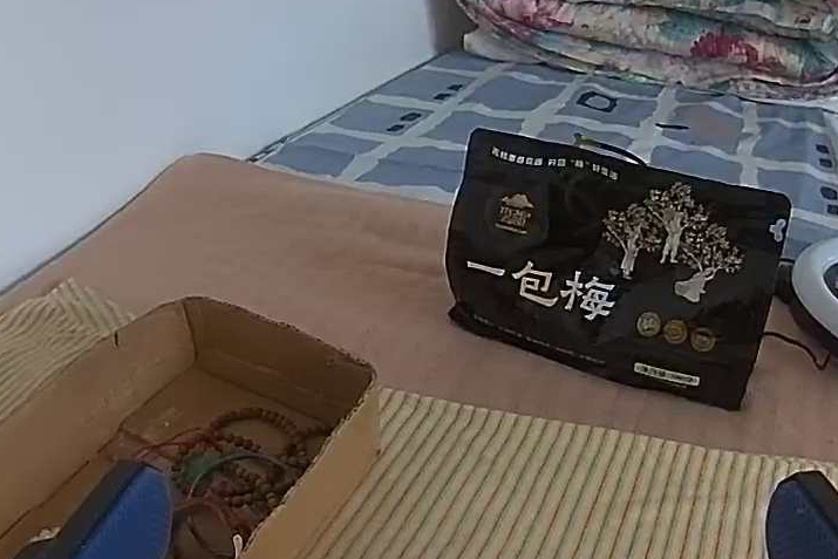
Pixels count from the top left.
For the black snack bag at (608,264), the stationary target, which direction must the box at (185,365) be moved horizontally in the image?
Right

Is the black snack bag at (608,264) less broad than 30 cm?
Yes

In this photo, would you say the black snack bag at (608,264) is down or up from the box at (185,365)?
Up

